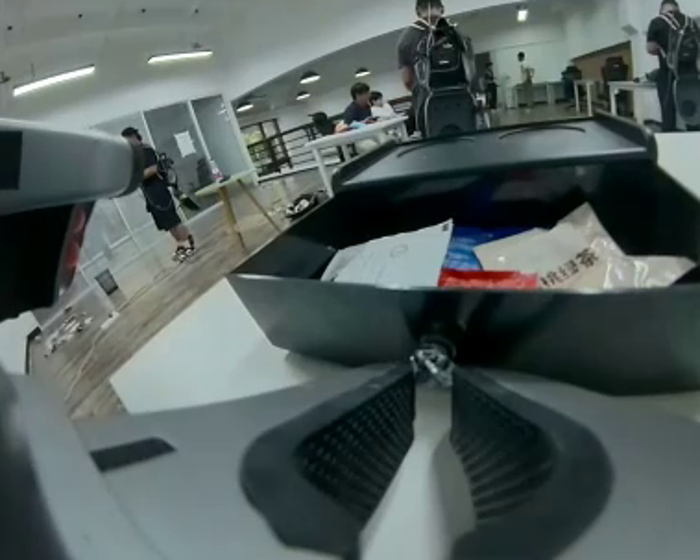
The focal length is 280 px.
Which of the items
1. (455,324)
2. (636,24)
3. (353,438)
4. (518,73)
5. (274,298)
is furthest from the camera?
(518,73)

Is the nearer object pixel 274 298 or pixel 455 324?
pixel 455 324

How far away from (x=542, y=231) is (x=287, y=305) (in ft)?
0.510

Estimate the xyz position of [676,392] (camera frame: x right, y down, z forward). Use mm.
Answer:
(135, 61, 68)

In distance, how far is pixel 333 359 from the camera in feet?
0.518

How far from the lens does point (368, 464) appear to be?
0.302ft

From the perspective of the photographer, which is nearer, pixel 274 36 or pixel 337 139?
pixel 337 139

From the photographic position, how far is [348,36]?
11.584 feet

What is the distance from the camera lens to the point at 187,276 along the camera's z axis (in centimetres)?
281.3

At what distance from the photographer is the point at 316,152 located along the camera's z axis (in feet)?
8.625

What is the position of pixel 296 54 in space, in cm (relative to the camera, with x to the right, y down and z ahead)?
(-117.6, -376.0, 401.0)

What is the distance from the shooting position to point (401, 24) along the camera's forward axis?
3.149 m

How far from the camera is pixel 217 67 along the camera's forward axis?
15.076 ft

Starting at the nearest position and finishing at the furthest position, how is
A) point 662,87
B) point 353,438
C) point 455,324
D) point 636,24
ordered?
point 353,438
point 455,324
point 662,87
point 636,24

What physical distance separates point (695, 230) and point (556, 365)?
99mm

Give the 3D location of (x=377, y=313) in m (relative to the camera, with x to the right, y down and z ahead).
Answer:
(0.012, 0.015, 0.125)

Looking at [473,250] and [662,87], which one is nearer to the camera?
[473,250]

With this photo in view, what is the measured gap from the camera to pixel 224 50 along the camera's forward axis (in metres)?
4.344

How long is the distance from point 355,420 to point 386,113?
3443mm

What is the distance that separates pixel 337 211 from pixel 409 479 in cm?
18.8

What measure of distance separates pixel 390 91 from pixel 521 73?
2465 mm

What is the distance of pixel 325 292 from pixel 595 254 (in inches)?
5.45

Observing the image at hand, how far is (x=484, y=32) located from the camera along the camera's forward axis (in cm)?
315.7
